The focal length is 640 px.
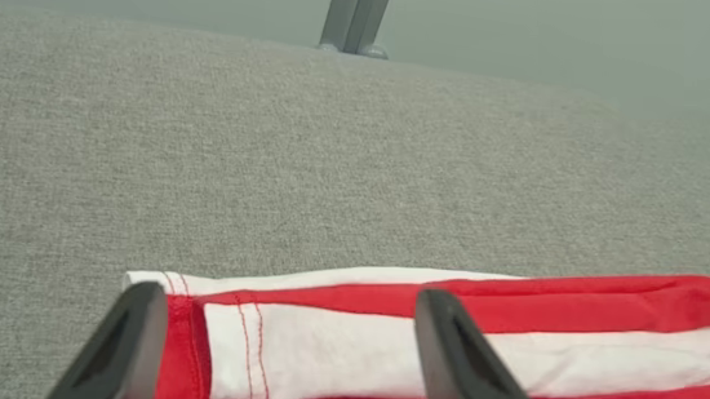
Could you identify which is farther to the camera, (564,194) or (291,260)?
(564,194)

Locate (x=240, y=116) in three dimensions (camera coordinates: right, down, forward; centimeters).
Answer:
(-5.3, -3.8, 29.1)

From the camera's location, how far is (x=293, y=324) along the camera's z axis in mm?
187

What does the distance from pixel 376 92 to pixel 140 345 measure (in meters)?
0.28

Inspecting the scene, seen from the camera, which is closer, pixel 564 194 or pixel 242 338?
pixel 242 338

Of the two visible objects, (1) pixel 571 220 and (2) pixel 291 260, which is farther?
(1) pixel 571 220

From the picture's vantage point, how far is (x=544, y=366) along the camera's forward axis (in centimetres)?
21.3

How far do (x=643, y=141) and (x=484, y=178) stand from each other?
0.15 m

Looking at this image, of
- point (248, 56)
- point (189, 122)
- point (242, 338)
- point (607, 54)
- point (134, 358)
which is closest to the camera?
point (134, 358)

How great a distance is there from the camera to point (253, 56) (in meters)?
0.36

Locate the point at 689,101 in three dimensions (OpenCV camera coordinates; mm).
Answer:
(428, -123, 885)

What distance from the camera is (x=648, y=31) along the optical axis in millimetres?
797

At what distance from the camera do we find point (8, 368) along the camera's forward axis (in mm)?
157

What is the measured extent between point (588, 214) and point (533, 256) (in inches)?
2.20

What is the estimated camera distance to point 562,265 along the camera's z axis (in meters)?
0.27

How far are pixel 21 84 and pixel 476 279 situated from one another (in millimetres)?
205

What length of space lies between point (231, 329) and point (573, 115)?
1.004 ft

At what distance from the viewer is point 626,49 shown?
2.652ft

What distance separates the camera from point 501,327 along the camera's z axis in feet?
0.74

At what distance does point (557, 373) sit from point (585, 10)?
635 mm

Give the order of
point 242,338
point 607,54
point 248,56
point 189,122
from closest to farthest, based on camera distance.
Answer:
point 242,338
point 189,122
point 248,56
point 607,54

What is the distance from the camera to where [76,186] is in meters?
0.22

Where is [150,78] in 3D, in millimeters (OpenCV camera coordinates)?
(-98, -58, 299)
